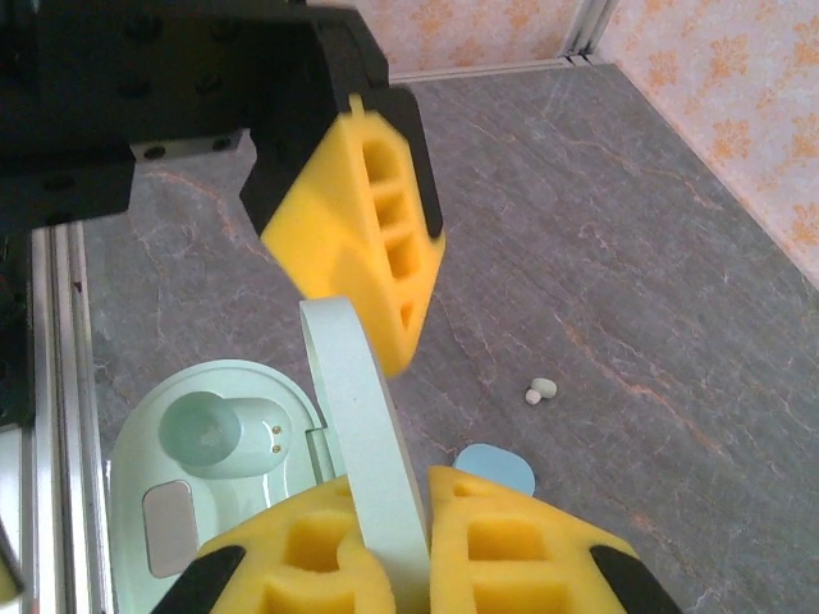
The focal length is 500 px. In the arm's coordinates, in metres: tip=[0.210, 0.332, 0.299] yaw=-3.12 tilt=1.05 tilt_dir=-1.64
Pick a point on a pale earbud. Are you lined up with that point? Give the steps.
Pale earbud: pixel (541, 388)
Going straight down, the gripper lands at: (348, 592)
Error right in the image ≈ 0.147 m
Error up in the image ≈ 0.149 m
Image right, in the arm's axes = (cos(yaw), sin(yaw)) = (cos(-3.12), sin(-3.12)) = (-1.000, -0.022)
Image up, in the arm's axes = (-sin(yaw), cos(yaw)) = (0.022, -1.000)
Move = error right × image right + error up × image up = 0.147 × (-1.000, -0.022) + 0.149 × (0.022, -1.000) = (-0.144, -0.152) m
Target = tip + move = (0.210, 0.332) + (-0.144, -0.152) = (0.066, 0.180) m
Distance to move = √((-0.144)² + (-0.152)²) = 0.209 m
Lined up (within 0.02 m)? 0.209 ≥ 0.02, so no
